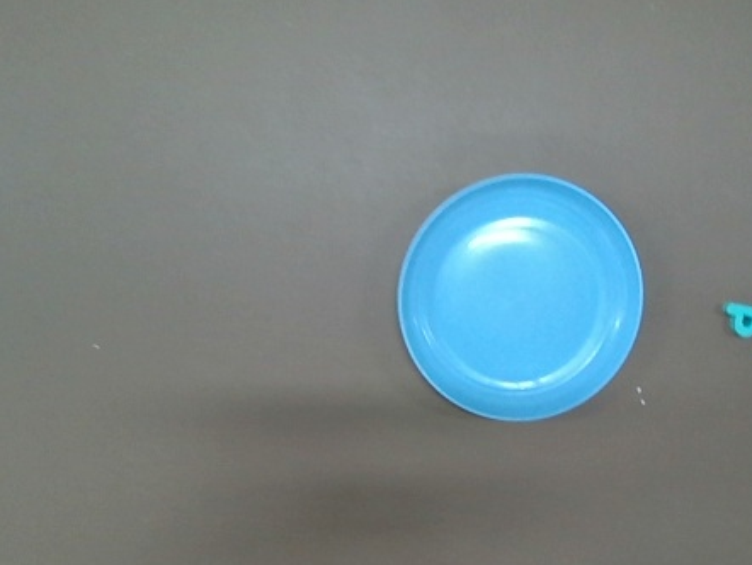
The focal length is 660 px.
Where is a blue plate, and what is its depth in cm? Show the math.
Position in the image: (521, 295)
Edges: (520, 174), (520, 419)
Span in pixels = 419 - 174 = 245 px
True span ≈ 19.7 cm
Distance = focal length · true span / span in pixels = 660 · 19.7 / 245 = 53.1 cm
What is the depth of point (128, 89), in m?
0.51
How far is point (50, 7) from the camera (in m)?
0.50
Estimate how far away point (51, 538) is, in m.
0.58
